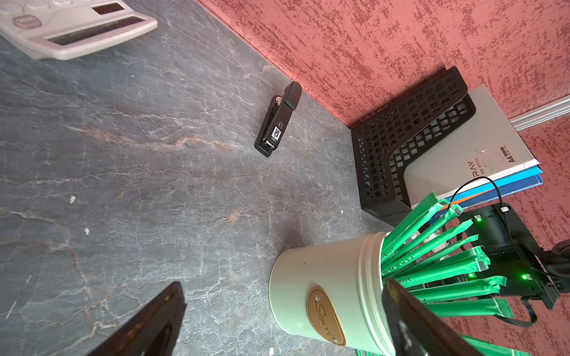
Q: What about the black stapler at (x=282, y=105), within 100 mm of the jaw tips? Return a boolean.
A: False
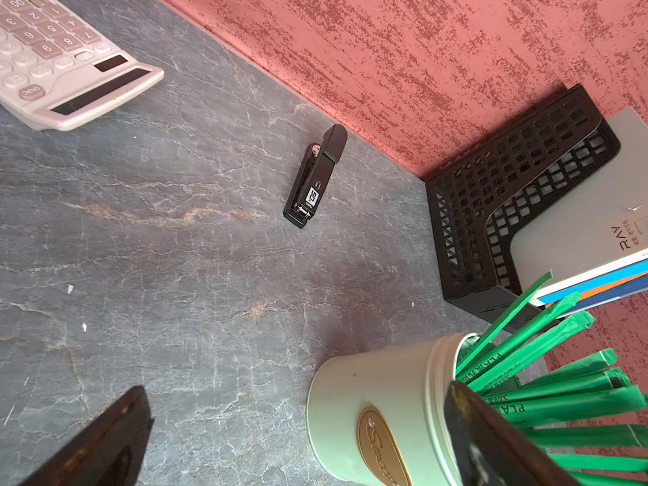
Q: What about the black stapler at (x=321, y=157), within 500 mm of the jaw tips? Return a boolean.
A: True
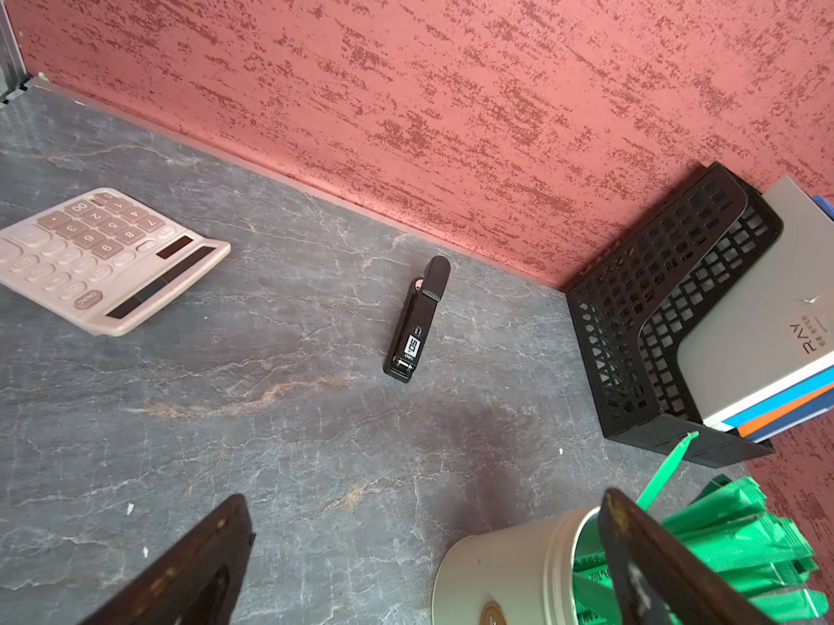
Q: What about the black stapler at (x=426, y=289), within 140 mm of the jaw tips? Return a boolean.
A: False
